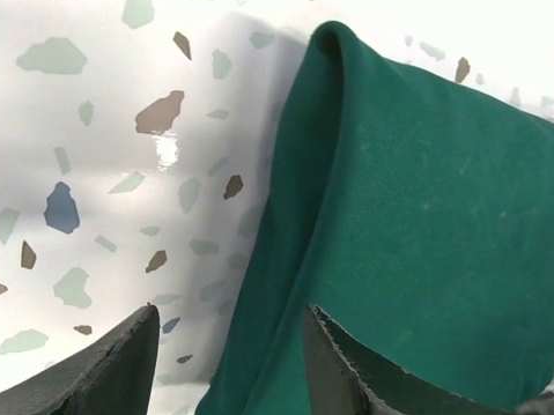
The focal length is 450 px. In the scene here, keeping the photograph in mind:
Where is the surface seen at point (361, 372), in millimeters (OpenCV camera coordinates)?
(17, 33, 87)

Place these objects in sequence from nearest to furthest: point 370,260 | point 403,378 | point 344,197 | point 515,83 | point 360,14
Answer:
point 403,378
point 344,197
point 370,260
point 360,14
point 515,83

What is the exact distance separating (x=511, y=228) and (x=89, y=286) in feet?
0.643

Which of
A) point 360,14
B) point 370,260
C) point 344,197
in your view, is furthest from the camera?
point 360,14

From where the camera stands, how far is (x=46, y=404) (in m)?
0.069

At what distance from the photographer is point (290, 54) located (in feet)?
0.631

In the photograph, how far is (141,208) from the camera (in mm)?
187

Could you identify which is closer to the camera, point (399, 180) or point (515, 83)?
point (399, 180)

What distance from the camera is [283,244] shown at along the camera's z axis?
0.180m

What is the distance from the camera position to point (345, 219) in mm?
150

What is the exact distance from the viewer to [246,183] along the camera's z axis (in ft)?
0.688

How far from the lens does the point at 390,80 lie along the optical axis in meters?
0.153

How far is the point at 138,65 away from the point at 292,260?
9.2cm

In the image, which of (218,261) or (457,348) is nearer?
(218,261)

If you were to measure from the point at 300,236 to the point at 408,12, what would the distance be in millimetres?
121

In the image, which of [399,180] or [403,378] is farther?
[399,180]

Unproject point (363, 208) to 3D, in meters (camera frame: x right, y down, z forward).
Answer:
(0.029, 0.001, 0.153)

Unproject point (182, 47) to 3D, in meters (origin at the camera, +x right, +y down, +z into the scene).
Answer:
(-0.035, -0.059, 0.168)

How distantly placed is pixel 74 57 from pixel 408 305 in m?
0.166

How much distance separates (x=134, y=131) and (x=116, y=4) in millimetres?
44

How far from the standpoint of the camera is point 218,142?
0.193 metres

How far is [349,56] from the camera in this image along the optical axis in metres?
0.145

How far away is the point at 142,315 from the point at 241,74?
0.105 meters
